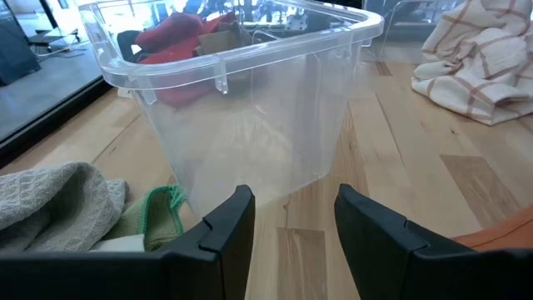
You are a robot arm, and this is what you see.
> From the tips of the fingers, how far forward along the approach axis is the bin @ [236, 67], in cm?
Close to 4.1 cm.
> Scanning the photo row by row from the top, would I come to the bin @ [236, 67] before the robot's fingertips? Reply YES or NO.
YES.
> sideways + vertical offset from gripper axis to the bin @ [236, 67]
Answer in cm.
Shift 2.6 cm to the left and 4.9 cm up.
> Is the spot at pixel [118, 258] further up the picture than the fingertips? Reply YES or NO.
NO.
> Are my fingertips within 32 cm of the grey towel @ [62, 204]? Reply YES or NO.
YES
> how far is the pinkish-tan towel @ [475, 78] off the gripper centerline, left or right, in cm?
28.8 cm to the right, approximately.
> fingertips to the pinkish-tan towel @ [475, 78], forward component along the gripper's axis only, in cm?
Approximately 30.6 cm.
